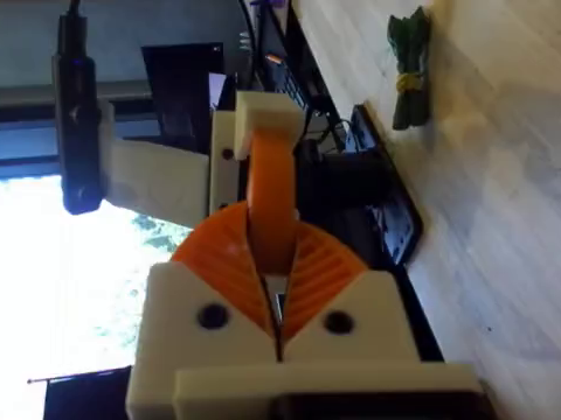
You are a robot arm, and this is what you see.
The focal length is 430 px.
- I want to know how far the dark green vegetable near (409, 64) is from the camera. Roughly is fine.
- 37 cm
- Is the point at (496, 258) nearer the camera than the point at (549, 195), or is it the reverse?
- The point at (549, 195)
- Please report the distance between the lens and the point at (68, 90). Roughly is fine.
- 31 cm
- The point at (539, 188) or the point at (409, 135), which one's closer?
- The point at (539, 188)
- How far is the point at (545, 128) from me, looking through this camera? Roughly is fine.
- 25 cm
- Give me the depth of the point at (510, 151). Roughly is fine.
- 28 cm
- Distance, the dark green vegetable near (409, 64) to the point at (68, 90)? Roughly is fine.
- 28 cm
